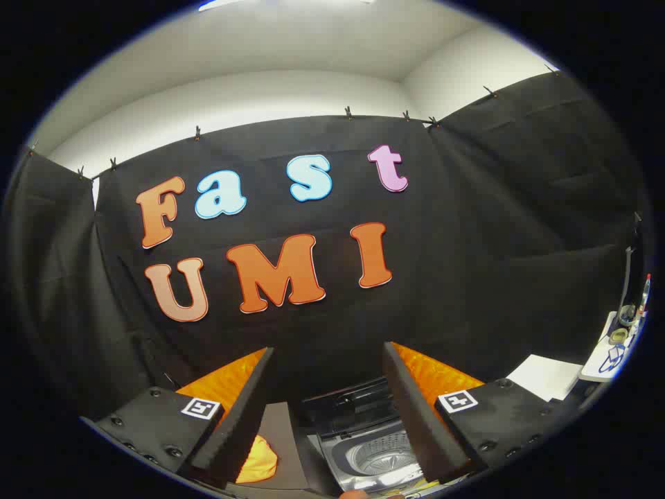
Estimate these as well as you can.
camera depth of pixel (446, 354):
1.11 m.
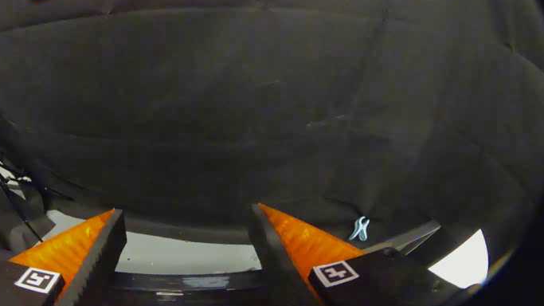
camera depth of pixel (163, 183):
0.84 m.
